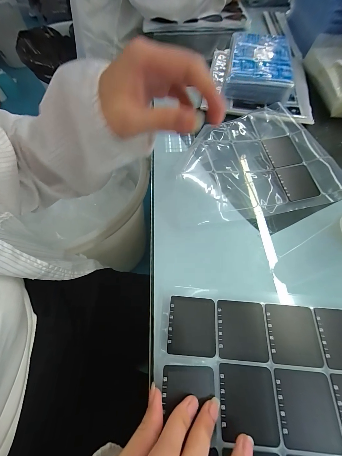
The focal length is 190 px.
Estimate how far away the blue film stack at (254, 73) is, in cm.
39.7
